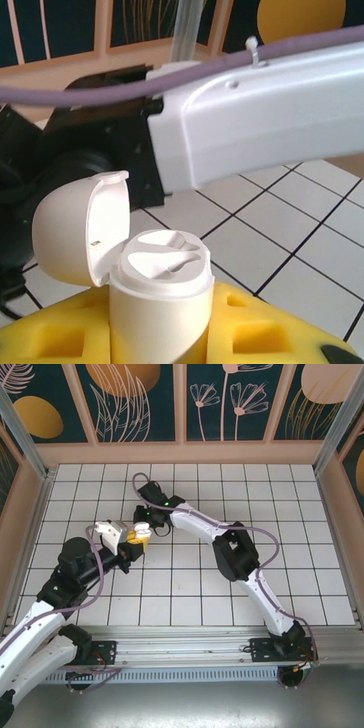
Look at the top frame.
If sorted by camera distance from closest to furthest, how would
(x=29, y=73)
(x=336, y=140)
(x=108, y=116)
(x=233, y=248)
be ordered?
(x=108, y=116) < (x=336, y=140) < (x=233, y=248) < (x=29, y=73)

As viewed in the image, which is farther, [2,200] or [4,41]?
[4,41]

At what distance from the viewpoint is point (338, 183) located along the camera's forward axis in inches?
26.93

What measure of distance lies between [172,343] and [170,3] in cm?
87.6

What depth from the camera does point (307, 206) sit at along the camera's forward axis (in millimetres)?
609

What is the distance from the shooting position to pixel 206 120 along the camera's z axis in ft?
0.57

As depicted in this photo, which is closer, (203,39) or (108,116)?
(108,116)

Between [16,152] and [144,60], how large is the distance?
2.320 feet

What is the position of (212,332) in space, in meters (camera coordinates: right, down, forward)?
(0.006, 0.028, 0.069)

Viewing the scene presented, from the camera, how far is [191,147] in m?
0.18

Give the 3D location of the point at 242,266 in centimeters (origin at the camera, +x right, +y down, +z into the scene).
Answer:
(7.7, 10.9, 47.6)

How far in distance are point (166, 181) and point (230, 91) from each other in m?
0.05

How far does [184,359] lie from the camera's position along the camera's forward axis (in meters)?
0.07

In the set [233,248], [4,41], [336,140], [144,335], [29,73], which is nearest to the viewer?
[144,335]

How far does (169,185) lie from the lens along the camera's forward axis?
0.19 m

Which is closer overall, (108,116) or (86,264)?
(86,264)

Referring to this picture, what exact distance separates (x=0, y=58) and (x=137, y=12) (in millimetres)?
320

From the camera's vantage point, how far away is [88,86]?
0.20 m

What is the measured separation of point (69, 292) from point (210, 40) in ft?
2.29

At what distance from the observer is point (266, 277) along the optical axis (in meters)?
0.47

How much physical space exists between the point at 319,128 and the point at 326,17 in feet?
2.08

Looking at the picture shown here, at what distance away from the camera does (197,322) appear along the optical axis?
6.9 cm

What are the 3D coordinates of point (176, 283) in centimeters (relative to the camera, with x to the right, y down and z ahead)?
(-0.1, 1.8, 6.6)
